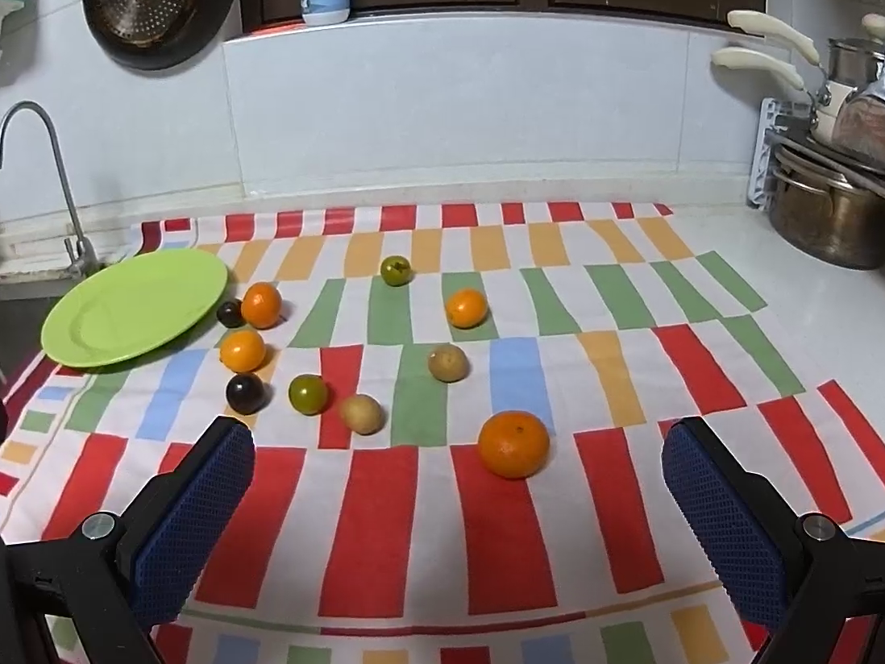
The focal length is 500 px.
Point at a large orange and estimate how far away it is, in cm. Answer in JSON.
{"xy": [512, 440], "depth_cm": 26.9}
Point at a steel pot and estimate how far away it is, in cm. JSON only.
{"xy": [829, 217], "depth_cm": 47.8}
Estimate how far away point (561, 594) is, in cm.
20.7
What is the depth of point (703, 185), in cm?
63.7
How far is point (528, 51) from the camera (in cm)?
55.2
